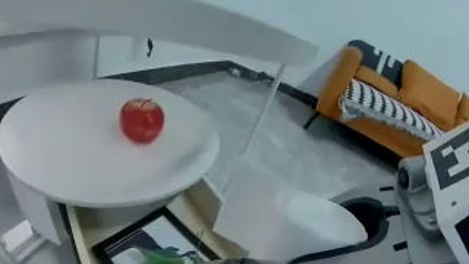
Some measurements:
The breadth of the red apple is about 0.077 m.
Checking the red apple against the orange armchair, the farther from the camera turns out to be the orange armchair.
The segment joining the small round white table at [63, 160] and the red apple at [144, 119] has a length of 0.147 m.
